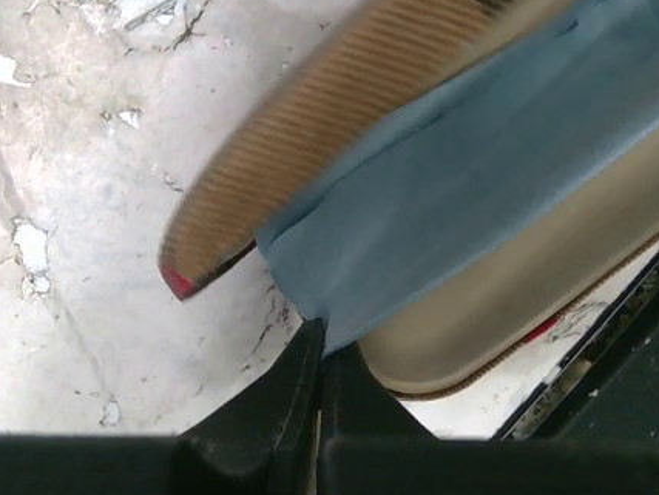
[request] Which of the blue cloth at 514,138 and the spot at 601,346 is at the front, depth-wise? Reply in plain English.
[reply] the blue cloth at 514,138
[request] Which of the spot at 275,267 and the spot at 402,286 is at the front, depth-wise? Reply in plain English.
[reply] the spot at 402,286
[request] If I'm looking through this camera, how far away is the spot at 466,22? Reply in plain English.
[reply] Looks like 13.2 cm.
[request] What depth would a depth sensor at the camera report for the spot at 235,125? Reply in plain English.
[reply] 14.6 cm.
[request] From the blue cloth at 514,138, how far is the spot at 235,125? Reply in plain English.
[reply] That's roughly 6.5 cm.
